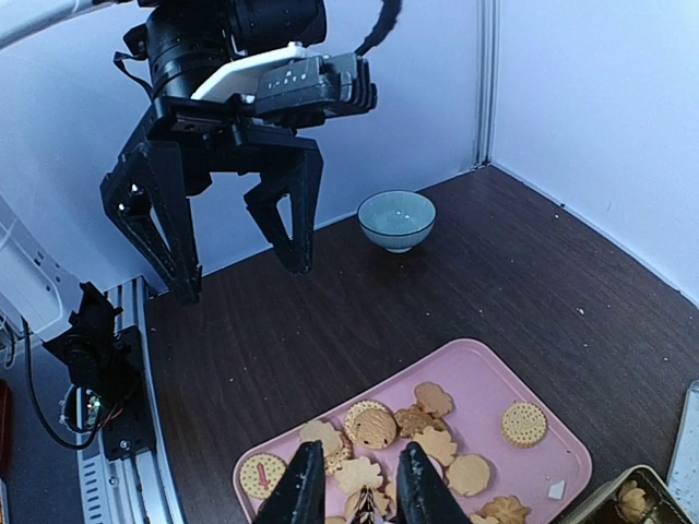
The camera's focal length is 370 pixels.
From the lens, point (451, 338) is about four hundred twenty-two millimetres away.
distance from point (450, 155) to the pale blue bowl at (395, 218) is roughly two hundred sixty-nine millimetres
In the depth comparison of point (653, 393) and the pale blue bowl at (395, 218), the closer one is point (653, 393).
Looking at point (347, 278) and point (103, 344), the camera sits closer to point (103, 344).
